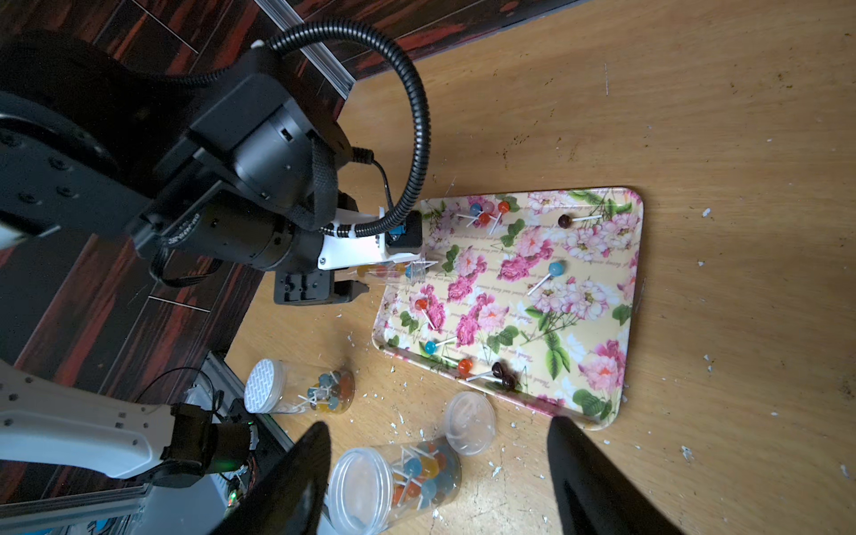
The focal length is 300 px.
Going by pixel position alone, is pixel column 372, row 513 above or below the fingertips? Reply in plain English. In the camera image, pixel column 372, row 513 is below the fingertips.
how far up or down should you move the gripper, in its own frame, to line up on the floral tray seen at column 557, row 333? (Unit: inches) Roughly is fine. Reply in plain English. In the tool frame, the vertical correction needed to align with the floral tray seen at column 557, row 333 is 4 inches down.
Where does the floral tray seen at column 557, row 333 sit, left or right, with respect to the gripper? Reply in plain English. Compared with the jaws, the floral tray seen at column 557, row 333 is off to the right.
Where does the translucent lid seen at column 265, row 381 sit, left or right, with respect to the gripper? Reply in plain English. Compared with the jaws, the translucent lid seen at column 265, row 381 is off to the left.
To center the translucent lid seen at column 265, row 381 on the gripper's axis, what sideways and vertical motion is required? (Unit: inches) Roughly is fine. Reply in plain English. To line the gripper up with the translucent lid seen at column 265, row 381 in its own frame, it should move 7 inches left and 7 inches down.
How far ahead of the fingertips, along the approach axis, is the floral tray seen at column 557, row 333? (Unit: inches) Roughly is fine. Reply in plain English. Depth-wise, along the approach, the floral tray seen at column 557, row 333 lies in front of the fingers by 7 inches.
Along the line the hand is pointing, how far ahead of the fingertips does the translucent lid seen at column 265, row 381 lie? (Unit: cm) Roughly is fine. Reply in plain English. In the pointing direction, the distance still to close between the jaws and the translucent lid seen at column 265, row 381 is 18 centimetres.
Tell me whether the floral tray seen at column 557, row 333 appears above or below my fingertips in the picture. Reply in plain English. In the picture, the floral tray seen at column 557, row 333 is above the fingertips.
